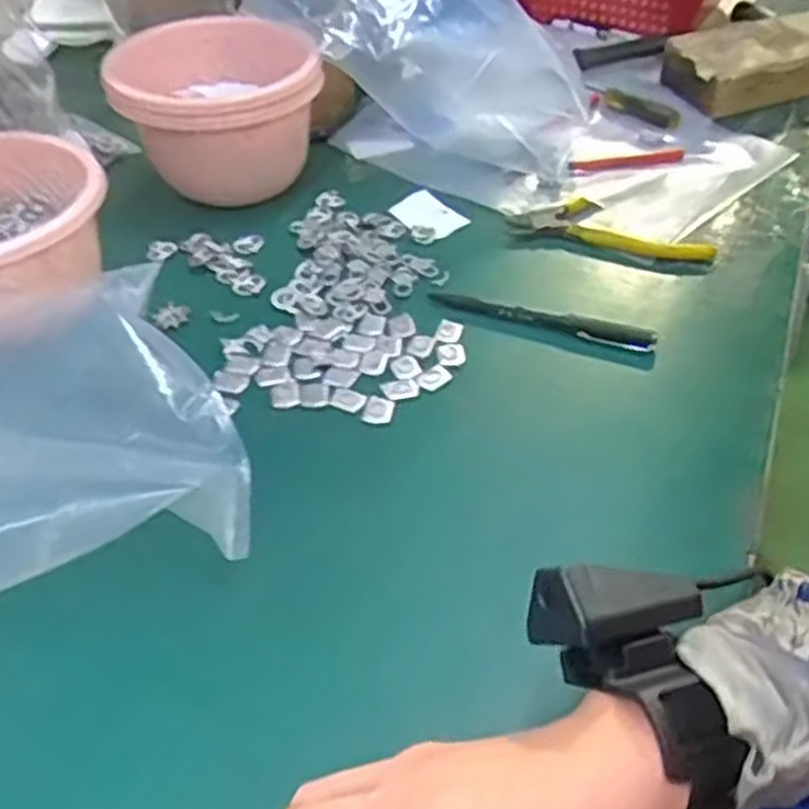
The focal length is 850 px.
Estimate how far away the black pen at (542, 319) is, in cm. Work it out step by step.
Edge pixels: (428, 296), (657, 342)
True span across the line of sight ≈ 15.3 cm
Span in the image = √((657 − 428)² + (342 − 296)²) = 234 px
Depth = focal length × true span ÷ span in the image = 850 × 15.3 ÷ 234 = 55.6 cm
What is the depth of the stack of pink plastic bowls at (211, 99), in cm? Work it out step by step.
Edge pixels: (101, 85), (323, 85)
True span across the line of sight ≈ 16.6 cm
Span in the image = 323 − 101 = 222 px
Depth = focal length × true span ÷ span in the image = 850 × 16.6 ÷ 222 = 63.6 cm
